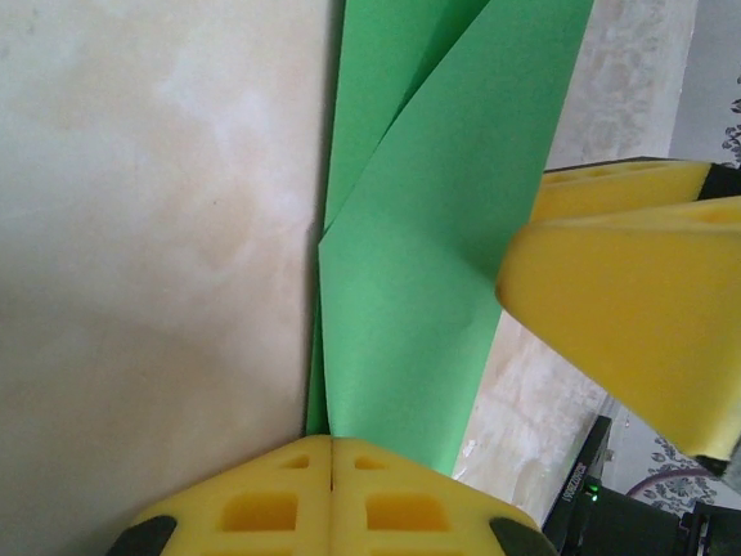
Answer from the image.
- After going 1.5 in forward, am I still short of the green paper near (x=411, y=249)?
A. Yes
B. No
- B. No
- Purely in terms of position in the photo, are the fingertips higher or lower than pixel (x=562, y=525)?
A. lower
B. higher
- B. higher
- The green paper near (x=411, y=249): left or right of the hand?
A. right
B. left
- A. right
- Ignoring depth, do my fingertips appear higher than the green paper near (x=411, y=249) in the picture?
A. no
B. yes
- A. no
